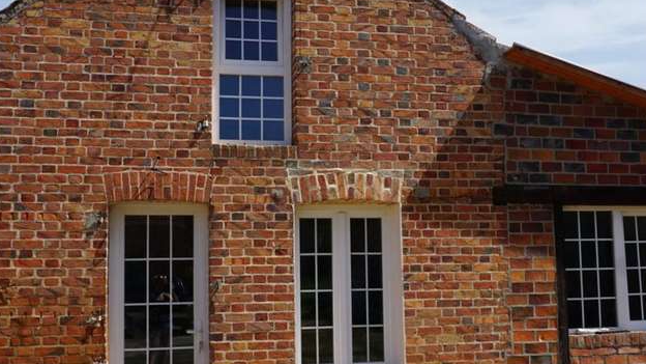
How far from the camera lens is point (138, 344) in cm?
697

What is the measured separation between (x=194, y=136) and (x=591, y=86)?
4023 mm

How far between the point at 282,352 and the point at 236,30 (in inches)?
122

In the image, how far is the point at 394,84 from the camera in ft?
24.3

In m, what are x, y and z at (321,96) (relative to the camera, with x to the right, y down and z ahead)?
(-0.01, -0.81, 7.26)

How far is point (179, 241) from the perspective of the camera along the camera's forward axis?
7106 mm

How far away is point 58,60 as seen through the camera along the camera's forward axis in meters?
6.96

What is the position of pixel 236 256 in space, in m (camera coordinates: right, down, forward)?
(-0.78, 0.68, 6.92)

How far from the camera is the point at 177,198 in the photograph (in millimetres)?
6879

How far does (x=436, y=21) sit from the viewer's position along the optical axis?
24.9 ft

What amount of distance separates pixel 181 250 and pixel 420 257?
2250 millimetres

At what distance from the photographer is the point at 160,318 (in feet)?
23.0

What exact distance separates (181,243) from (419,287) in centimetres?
228

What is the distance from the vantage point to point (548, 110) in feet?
25.0

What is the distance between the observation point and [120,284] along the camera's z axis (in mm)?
6959

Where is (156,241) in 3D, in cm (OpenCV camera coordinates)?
(-153, 55, 708)

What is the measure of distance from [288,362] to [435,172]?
228 cm

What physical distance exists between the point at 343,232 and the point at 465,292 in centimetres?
132
